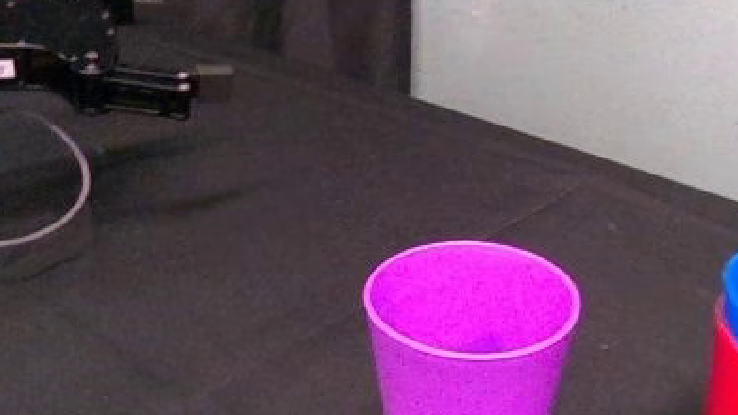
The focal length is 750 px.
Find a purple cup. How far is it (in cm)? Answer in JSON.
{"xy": [472, 319], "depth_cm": 25.8}
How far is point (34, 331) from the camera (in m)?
0.334
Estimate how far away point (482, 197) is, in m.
0.474
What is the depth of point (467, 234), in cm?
43.0
